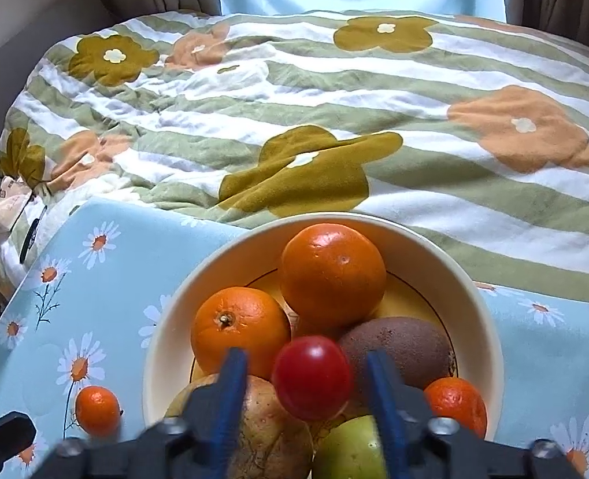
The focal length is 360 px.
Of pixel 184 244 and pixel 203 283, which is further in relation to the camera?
pixel 184 244

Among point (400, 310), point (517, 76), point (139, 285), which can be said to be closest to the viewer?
point (400, 310)

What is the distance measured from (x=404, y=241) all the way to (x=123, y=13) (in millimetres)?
1640

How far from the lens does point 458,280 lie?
0.594ft

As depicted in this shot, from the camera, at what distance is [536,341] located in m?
0.179

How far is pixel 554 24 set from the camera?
0.781 meters

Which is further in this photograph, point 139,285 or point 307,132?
point 307,132

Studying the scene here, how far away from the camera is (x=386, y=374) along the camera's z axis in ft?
0.312

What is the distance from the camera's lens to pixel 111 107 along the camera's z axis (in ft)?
2.925

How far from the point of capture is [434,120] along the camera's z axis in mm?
587

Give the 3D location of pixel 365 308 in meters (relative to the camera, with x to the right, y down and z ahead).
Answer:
(0.038, 0.036, 0.183)

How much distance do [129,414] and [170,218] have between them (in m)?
0.177

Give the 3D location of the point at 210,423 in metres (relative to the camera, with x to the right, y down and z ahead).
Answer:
(-0.020, 0.043, 0.074)

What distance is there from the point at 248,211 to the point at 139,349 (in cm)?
32.8

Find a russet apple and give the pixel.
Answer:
[262, 452]

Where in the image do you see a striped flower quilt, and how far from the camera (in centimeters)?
(360, 104), 64.9 centimeters

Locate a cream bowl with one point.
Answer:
(476, 302)

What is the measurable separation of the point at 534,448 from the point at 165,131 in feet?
2.840

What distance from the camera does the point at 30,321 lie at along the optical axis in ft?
0.941

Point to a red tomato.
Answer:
(312, 377)

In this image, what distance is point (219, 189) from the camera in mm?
610
